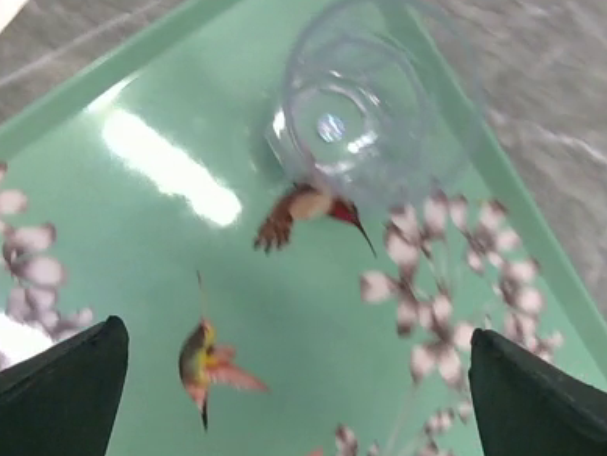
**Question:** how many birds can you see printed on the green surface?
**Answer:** two

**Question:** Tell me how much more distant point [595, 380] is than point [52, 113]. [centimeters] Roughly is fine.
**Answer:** approximately 8 cm

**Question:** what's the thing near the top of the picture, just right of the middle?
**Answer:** a clear, see-through cup

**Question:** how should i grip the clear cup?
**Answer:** gently by its sides, without squeezing hard

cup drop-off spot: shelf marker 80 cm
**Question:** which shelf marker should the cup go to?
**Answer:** 80 cm

